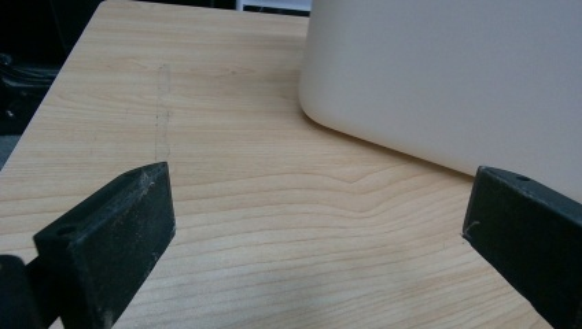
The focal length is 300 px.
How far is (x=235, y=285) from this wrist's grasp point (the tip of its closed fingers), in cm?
6.2

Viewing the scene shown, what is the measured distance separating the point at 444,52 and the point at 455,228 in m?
0.10

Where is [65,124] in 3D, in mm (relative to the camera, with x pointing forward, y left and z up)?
(196, 149, 27)

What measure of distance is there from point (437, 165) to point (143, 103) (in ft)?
0.76

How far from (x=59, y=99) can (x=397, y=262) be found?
253 mm

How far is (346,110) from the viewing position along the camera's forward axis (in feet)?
0.70

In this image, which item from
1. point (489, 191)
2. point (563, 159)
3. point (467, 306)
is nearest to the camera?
point (489, 191)

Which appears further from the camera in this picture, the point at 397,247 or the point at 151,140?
the point at 151,140

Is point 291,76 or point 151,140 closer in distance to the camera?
point 151,140

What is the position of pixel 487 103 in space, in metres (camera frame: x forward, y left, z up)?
(0.178, -0.120, 0.037)

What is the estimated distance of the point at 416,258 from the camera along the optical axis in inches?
6.27

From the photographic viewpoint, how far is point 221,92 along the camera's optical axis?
10.18 inches

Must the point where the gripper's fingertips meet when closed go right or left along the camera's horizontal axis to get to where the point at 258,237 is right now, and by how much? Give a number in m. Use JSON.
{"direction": "left", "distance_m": 0.027}

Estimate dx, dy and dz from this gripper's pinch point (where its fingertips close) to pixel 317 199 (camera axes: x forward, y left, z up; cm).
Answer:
(6.9, -0.6, -1.5)

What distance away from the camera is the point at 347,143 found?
232 mm

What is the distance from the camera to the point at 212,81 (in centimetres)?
27.1

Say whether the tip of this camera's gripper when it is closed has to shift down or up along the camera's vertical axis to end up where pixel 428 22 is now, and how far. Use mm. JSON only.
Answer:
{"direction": "up", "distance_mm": 86}

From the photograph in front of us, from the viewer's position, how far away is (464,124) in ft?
0.63

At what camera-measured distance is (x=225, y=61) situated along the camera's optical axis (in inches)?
12.04

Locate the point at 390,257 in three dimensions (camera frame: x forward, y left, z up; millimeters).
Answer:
(158, -54, -49)

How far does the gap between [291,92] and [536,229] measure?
0.760 feet

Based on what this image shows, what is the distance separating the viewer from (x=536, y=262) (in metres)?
0.07

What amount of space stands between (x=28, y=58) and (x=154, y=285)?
1.54 m

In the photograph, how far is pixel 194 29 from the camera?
0.36 metres

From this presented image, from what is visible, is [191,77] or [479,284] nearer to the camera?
[479,284]

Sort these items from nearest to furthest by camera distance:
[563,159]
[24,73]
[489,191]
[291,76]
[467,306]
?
[489,191]
[467,306]
[563,159]
[291,76]
[24,73]
